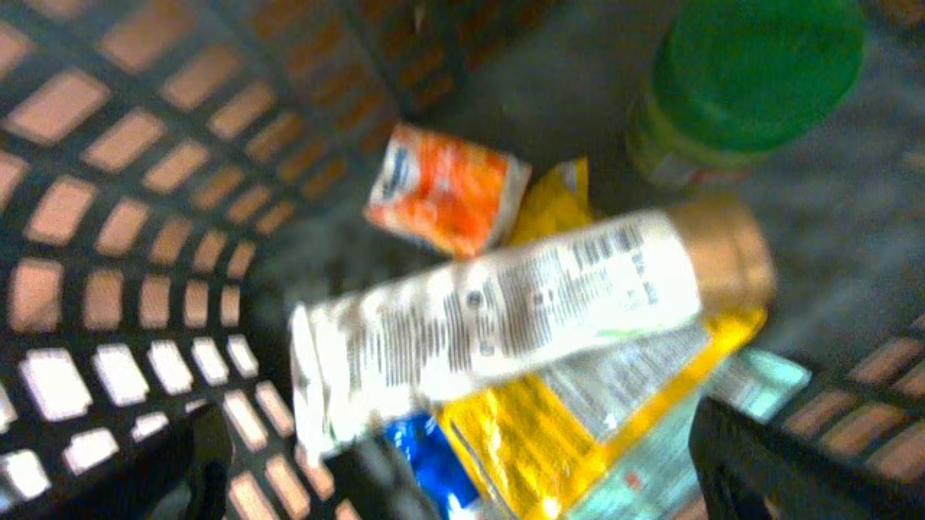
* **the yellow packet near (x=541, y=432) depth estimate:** 20.7 cm
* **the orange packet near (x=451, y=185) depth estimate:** 22.5 cm
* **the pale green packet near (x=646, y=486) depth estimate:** 19.9 cm
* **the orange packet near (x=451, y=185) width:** 5.2 cm
